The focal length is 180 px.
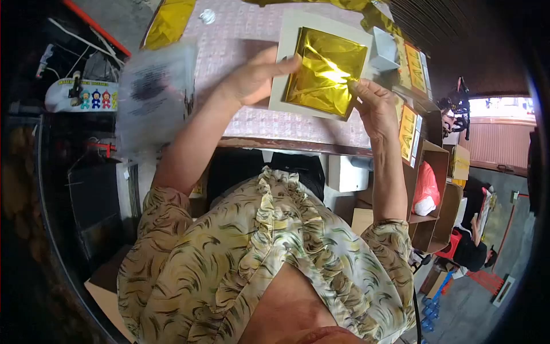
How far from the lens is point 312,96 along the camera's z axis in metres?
0.274

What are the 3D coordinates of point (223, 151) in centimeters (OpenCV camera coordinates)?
(-15.4, -6.4, 54.9)

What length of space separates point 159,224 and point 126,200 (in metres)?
1.005

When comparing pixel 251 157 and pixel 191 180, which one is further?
pixel 251 157

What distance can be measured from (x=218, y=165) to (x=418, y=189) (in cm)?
106.5

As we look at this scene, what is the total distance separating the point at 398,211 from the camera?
0.310 metres

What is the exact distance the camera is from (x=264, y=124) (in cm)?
38.4

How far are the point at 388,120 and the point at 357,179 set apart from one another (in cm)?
89.3

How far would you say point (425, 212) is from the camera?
2.486 ft

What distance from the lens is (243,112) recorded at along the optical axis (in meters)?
0.379

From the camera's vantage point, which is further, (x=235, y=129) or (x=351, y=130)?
(x=351, y=130)

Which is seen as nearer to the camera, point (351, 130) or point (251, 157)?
point (351, 130)

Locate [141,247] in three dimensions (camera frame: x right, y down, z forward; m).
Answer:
(-0.168, 0.098, 0.166)

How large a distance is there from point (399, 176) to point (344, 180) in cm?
77.6

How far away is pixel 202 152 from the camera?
0.287 metres

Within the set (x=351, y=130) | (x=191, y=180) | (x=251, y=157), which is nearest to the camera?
(x=191, y=180)

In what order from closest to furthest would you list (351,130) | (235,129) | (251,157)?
(235,129) → (351,130) → (251,157)

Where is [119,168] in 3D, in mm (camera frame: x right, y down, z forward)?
(-967, -21, 812)

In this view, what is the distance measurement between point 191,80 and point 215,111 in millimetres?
173

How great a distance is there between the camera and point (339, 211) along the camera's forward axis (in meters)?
1.161

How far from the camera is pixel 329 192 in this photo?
1.173 metres

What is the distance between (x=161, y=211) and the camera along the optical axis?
228 mm

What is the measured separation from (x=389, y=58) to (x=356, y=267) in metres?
0.508
